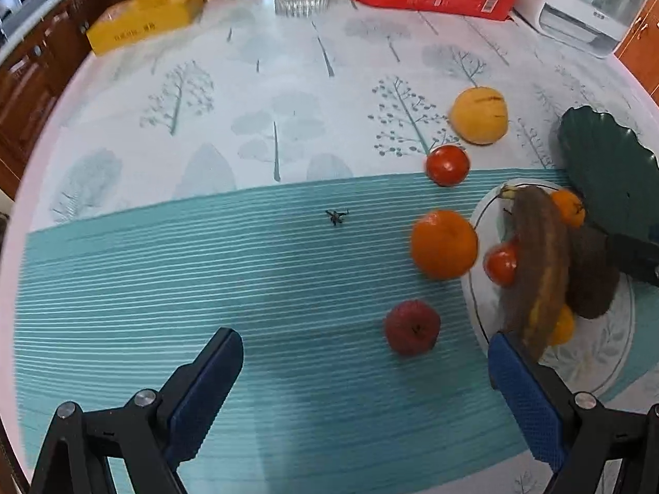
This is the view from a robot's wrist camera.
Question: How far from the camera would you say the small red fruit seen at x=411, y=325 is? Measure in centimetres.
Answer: The depth of the small red fruit seen at x=411, y=325 is 17.6cm.

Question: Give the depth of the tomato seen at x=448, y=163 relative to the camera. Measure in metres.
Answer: The tomato seen at x=448, y=163 lies at roughly 0.231m from the camera.

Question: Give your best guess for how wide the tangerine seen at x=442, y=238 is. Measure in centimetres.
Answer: To fit around the tangerine seen at x=442, y=238, the fingers should spread 4.4cm.

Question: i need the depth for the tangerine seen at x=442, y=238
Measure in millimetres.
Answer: The tangerine seen at x=442, y=238 appears at a camera distance of 190mm.

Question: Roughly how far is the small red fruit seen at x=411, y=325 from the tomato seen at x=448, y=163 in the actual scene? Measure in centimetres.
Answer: Taking depth into account, the small red fruit seen at x=411, y=325 and the tomato seen at x=448, y=163 are 12.6cm apart.

